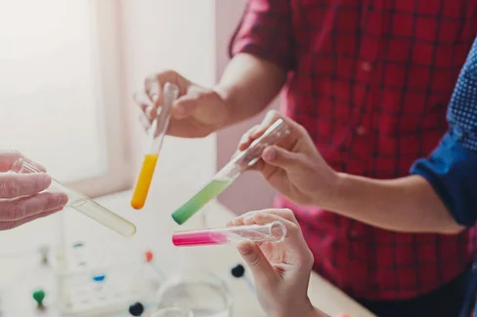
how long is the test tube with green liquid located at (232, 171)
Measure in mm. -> 162mm
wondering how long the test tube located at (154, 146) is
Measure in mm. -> 146mm
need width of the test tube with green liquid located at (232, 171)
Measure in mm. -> 17mm
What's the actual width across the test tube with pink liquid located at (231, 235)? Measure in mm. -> 15mm
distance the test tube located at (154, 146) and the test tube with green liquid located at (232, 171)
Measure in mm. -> 92mm
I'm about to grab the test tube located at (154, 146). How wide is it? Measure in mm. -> 14mm
